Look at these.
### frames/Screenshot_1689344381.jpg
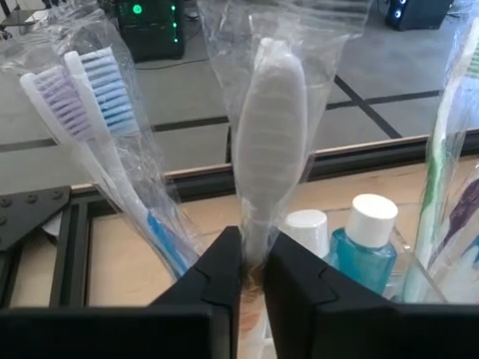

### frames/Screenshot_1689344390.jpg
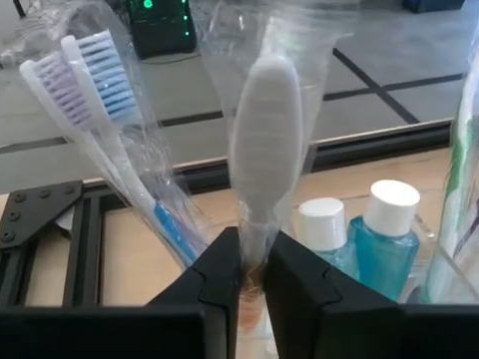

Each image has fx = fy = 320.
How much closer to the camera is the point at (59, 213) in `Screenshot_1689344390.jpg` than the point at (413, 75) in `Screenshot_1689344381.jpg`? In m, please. 2.36 m
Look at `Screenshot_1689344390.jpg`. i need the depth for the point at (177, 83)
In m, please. Approximately 2.35 m
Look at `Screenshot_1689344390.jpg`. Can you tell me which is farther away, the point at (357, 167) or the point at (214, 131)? The point at (214, 131)
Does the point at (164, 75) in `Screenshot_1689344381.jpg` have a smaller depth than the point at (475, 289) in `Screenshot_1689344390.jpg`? No
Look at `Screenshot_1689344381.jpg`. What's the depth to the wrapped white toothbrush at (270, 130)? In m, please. Approximately 0.08 m
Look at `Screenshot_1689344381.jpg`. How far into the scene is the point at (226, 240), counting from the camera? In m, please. Approximately 0.09 m
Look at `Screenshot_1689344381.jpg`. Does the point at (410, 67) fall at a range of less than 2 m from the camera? No
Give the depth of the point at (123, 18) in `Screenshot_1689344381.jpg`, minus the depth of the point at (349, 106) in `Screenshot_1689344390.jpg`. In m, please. 0.40 m
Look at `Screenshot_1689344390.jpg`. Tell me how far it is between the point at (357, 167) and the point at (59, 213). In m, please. Approximately 0.27 m
